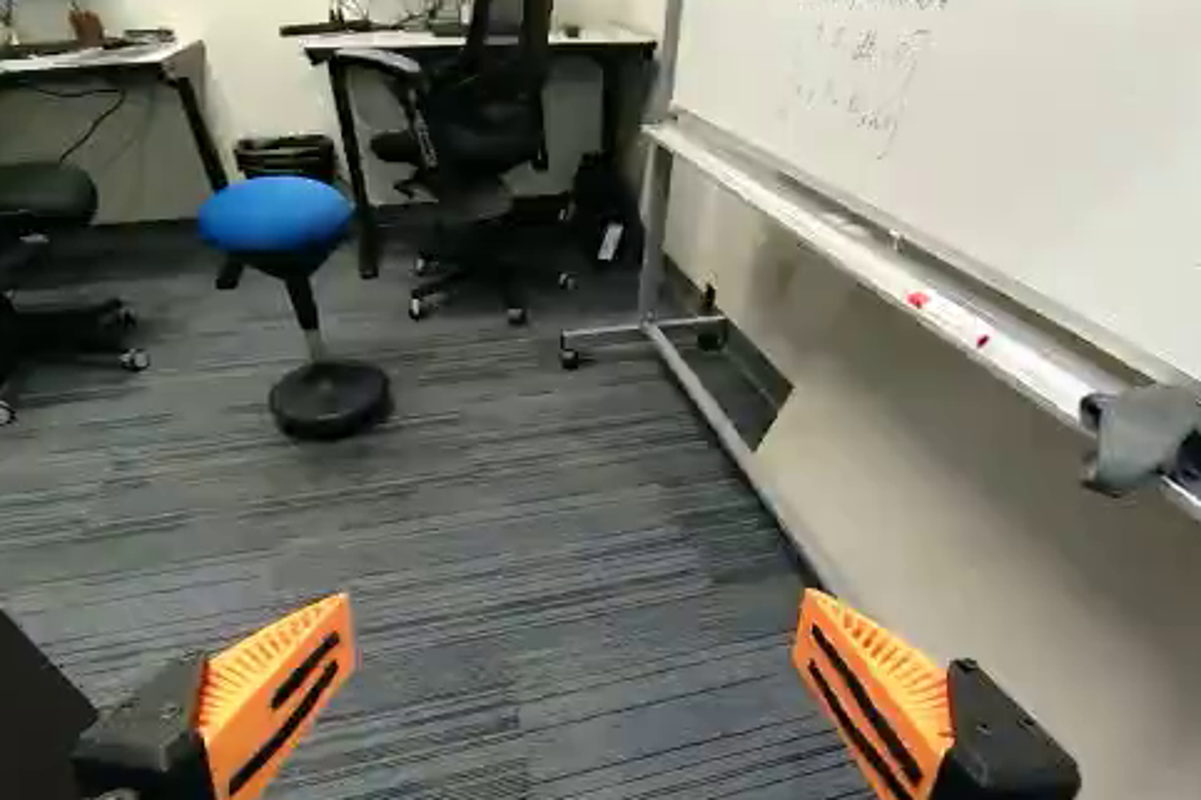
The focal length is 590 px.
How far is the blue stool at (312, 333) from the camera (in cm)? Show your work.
Actual span ≈ 62.6 cm
Edge pixels: (263, 178), (345, 434)
Span in pixels = sqrt((345 - 263)^2 + (434 - 178)^2) = 269 px
Distance from the camera = focal length * actual span / span in pixels = 590 * 62.6 / 269 = 137.3 cm
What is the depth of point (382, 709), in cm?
103.8
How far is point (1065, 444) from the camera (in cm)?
77.7
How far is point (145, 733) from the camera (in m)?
0.115
